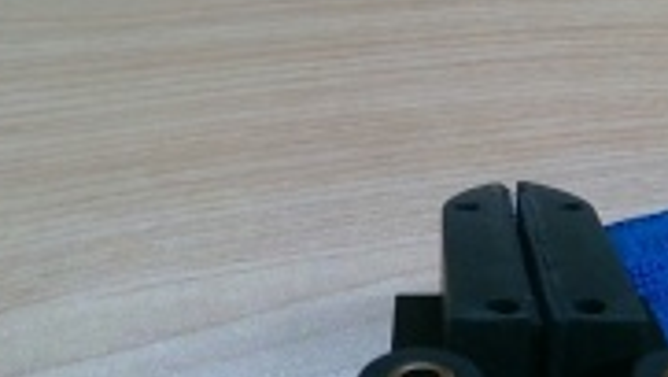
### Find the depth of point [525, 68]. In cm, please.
~18.8 cm

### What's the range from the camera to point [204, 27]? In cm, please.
~20.0 cm

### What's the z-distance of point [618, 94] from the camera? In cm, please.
~18.2 cm

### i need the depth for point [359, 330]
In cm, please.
~14.7 cm

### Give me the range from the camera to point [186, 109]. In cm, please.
~18.3 cm

